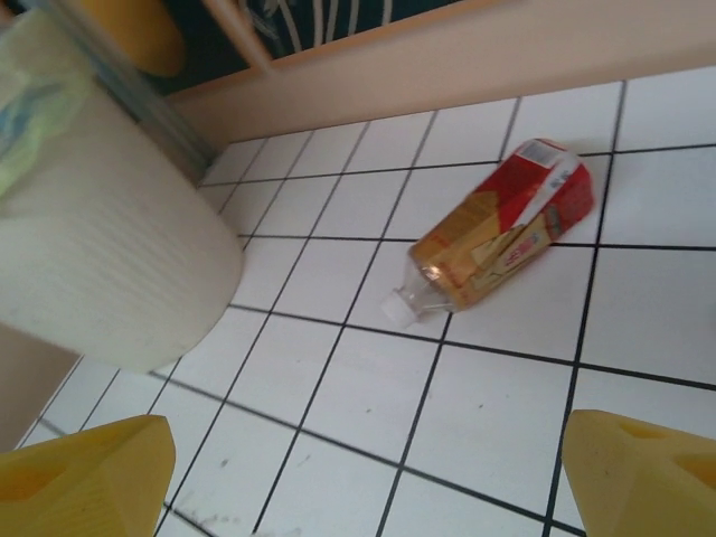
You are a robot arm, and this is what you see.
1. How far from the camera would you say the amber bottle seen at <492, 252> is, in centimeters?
I'd estimate 32.1 cm.
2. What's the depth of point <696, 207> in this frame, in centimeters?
Point <696, 207> sits about 32.0 cm away.
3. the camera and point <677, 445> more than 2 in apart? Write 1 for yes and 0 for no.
1
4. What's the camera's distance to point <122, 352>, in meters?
About 0.475 m from the camera.
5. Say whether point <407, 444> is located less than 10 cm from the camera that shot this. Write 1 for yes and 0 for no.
0
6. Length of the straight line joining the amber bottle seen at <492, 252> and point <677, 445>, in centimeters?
Just about 25.7 cm.
